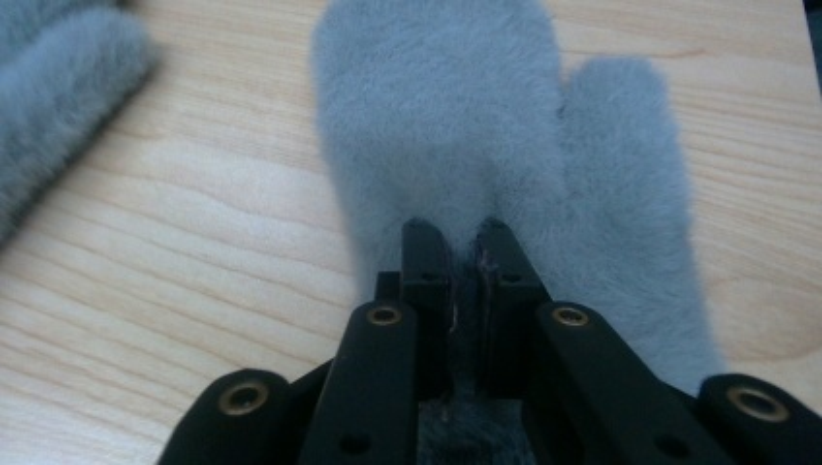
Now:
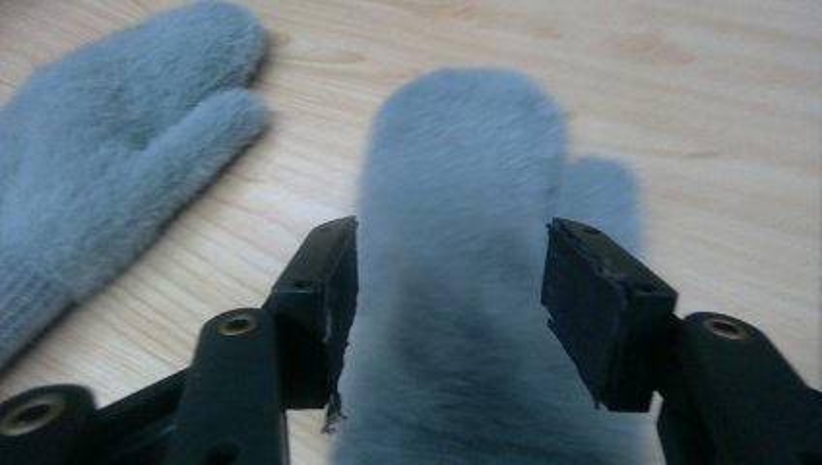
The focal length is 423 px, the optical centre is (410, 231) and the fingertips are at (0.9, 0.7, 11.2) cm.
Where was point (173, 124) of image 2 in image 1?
[5, 64]
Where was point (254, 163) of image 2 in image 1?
[147, 114]
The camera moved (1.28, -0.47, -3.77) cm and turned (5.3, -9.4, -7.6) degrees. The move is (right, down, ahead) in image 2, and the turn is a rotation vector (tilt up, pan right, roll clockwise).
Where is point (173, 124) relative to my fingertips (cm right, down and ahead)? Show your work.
Match in image 1: (5, 64)
Lens distortion: small
With the camera's turn undone = (5, 64) rotated by (-5.3, 9.4, 7.6) degrees = (149, 85)
Parallax in y = 85 - 124 = -39 px
Pixels from centre = 85 - 231 = -146 px
Depth = (focal length * move down - pixels from centre * move ahead) / parallax = (423 * (-0.47) - (-146) * (-3.77)) / (-39) = (-198.81 - 550.42) / (-39) = -749.23 / (-39) = 19.2 cm
Right of the camera = (x - centre x) * depth / focal length = (173 - 410) * 19.2 / 423 = -10.8 cm
Down from the camera = (y - centre y) * depth / focal length = (124 - 231) * 19.2 / 423 = -4.9 cm
Offset = (right, down, depth) - fingertips = (-10.8, -4.9, 19.2) - (0.9, 0.7, 11.2) = (-11.7, -5.6, 8.0) cm
Between the fingers? no
